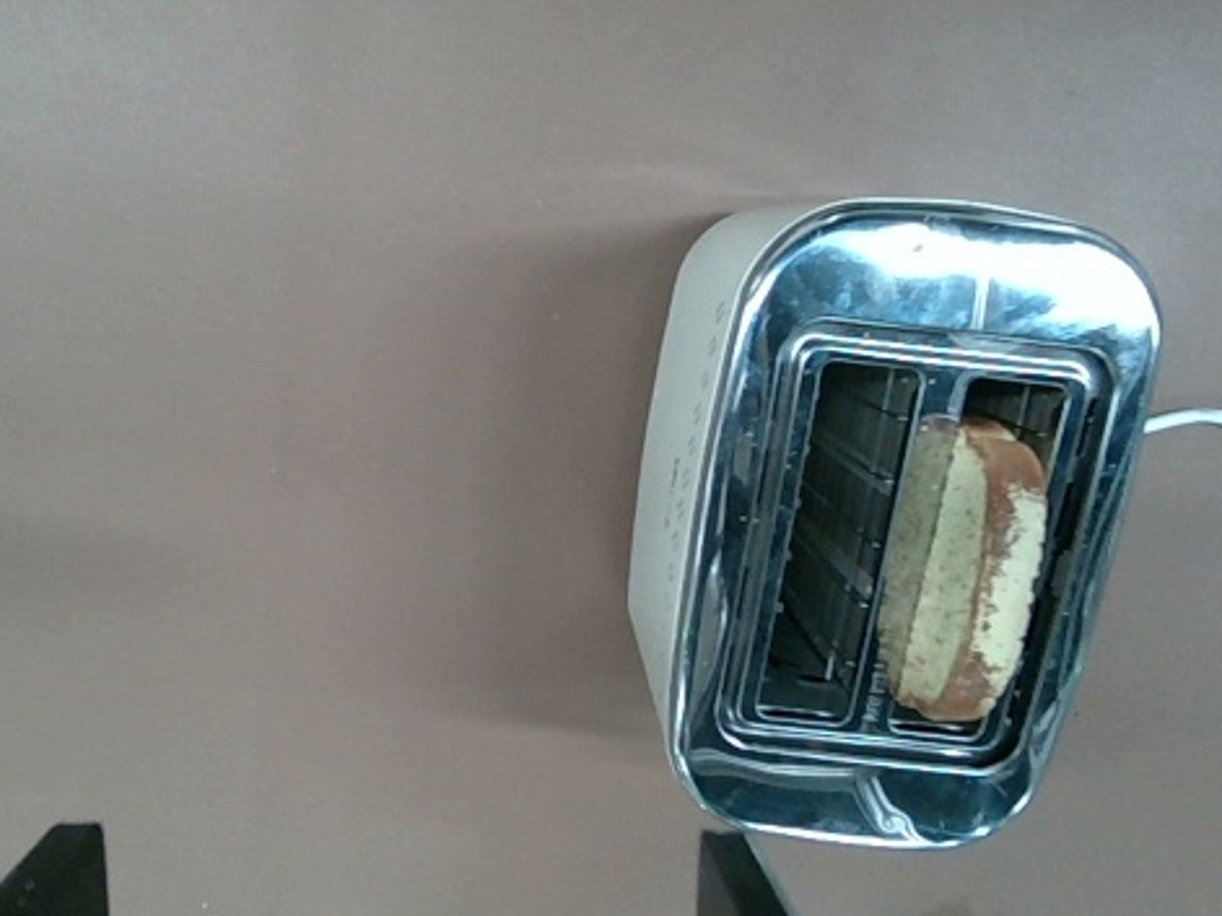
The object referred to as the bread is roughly 10.6 centimeters long.
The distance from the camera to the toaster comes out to 34.9 centimeters.
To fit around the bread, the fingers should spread 5.4 centimeters.
